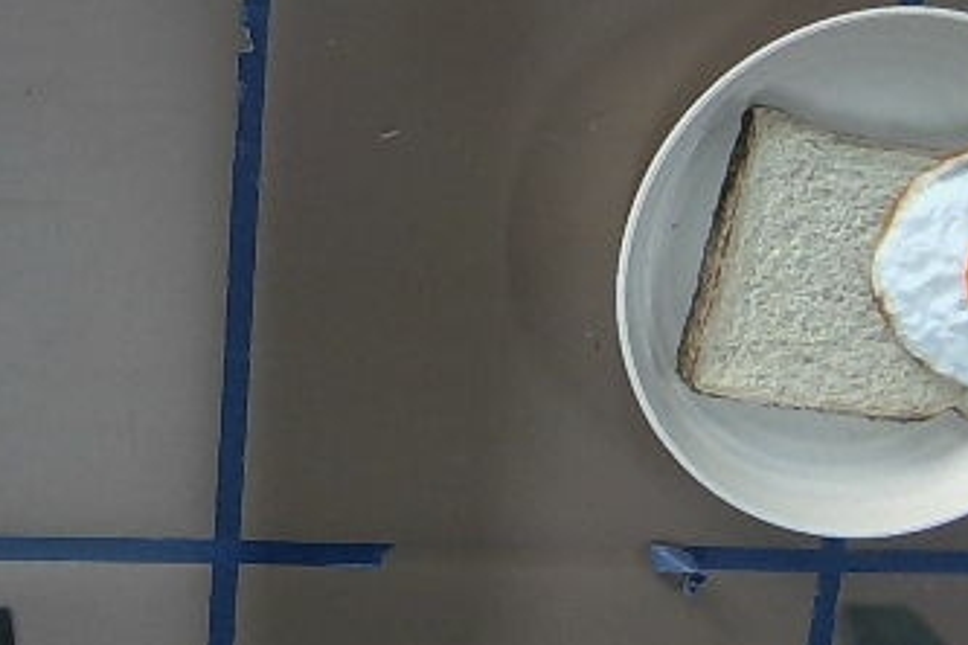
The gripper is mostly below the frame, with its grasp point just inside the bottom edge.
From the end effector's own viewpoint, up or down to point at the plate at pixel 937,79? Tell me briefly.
Camera frame says up.

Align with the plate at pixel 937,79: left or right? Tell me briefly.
From what I can see, right.

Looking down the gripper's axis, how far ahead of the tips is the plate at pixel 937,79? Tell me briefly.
Looks like 0.342 metres.

